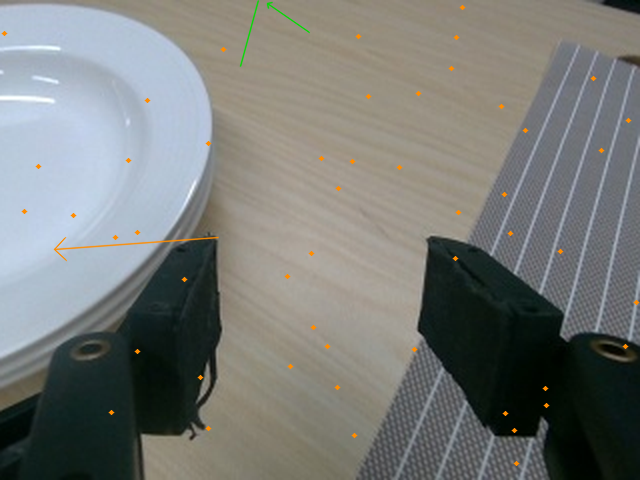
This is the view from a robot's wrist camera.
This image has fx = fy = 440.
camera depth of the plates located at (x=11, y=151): 20.7 centimetres
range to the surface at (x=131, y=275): 14.3 centimetres
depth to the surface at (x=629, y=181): 25.4 centimetres
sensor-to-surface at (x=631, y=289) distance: 21.3 centimetres
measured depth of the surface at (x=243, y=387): 17.3 centimetres
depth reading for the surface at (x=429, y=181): 24.5 centimetres
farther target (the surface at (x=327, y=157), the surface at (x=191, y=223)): the surface at (x=327, y=157)
